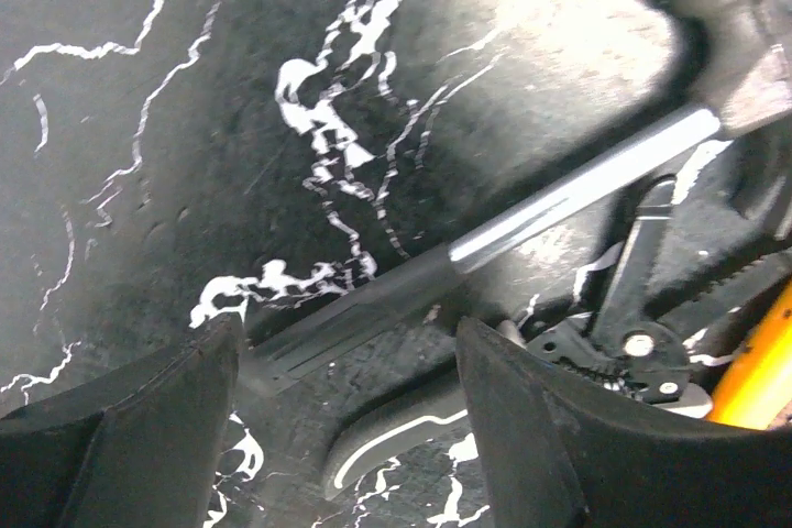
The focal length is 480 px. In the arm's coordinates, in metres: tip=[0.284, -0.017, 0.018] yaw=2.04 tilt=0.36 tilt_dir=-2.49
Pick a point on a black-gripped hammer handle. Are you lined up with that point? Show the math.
Black-gripped hammer handle: pixel (381, 303)
Where the gripper would land: (346, 325)
Offset right in the picture ≈ 0.010 m
Offset up in the picture ≈ 0.014 m
Picture right, in the arm's axes = (cos(yaw), sin(yaw)) = (cos(2.04), sin(2.04)) = (-0.452, 0.892)
Picture up, in the arm's axes = (-sin(yaw), cos(yaw)) = (-0.892, -0.452)
Move = offset right · picture right + offset up · picture up = 0.010 · (-0.452, 0.892) + 0.014 · (-0.892, -0.452) = (-0.017, 0.003) m
Goal = tip + move = (0.284, -0.017) + (-0.017, 0.003) = (0.267, -0.014) m
Distance to move = √((-0.017)² + 0.003²) = 0.017 m
Lined up (within 0.02 m)? 0.017 < 0.02, so yes
